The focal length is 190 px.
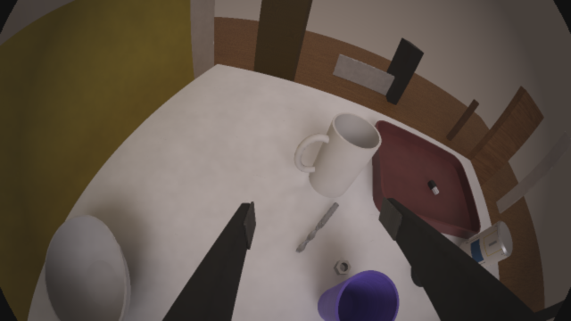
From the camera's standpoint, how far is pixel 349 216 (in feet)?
0.931

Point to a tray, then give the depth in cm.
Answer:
[414,176], 36.3 cm

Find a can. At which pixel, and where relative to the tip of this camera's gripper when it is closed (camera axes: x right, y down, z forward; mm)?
[484, 242], offset (342, 121, 101)

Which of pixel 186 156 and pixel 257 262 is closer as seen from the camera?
pixel 257 262

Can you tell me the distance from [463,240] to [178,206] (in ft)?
1.832

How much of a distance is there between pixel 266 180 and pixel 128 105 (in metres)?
0.418

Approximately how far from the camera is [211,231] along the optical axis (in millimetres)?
234

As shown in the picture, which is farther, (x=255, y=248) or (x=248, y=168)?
(x=248, y=168)

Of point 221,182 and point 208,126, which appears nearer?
point 221,182

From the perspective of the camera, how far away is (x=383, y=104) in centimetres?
193.5

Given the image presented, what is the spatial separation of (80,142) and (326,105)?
23.69 inches

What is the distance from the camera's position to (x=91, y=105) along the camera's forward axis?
25.7 centimetres

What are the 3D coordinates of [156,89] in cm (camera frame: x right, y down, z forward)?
(-37.7, -20.7, 45.4)

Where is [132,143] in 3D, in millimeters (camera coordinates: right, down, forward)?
(-299, -34, 296)

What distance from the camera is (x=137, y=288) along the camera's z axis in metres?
0.158

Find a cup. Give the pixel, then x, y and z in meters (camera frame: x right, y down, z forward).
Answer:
[360, 299], at (0.093, 0.171, 0.184)

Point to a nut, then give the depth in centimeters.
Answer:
(344, 264), 22.9 centimeters

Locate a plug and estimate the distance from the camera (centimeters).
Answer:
[433, 186], 33.8 centimeters

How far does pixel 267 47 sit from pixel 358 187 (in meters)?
1.339

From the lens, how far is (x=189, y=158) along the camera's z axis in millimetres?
301

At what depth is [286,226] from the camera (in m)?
0.259

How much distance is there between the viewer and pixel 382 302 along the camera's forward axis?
0.152 metres

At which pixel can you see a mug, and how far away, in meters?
[340, 153], 0.230 meters
